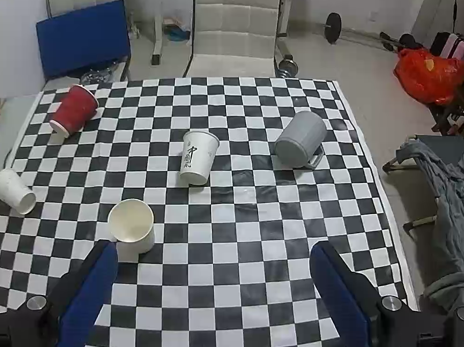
Along the image's vertical axis, the cream cup at (x=131, y=231) is displaced from the printed cup at (x=198, y=156) in this direction: down.
With the camera unmoved, the horizontal direction the cream cup at (x=131, y=231) must move in to be centred is right.
